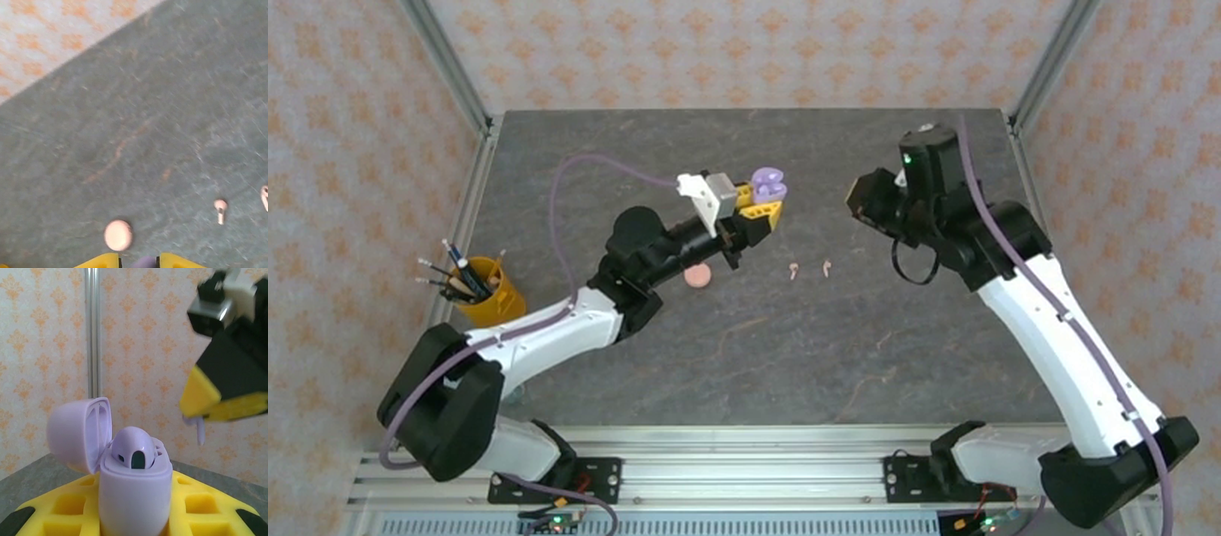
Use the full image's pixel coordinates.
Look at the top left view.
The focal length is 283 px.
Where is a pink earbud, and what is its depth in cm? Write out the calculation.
Location: (219, 208)
Endpoints: (220, 199), (220, 224)
Apparent size = 224 - 199 = 25 px
Real size ~ 3.4 cm
Depth = focal length * real size / apparent size = 283 * 3.4 / 25 = 38.5 cm
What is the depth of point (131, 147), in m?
0.508
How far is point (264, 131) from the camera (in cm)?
38.3
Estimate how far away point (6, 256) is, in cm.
64.8
